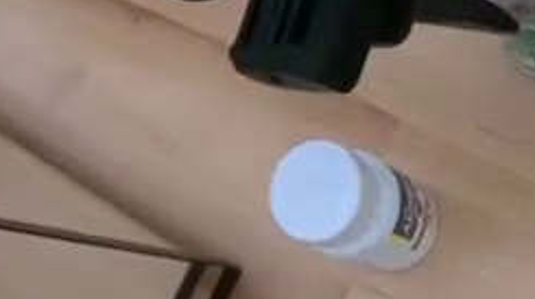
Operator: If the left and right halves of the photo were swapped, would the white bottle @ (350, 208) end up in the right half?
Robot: No.
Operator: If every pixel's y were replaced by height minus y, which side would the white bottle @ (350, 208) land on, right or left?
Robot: Right.
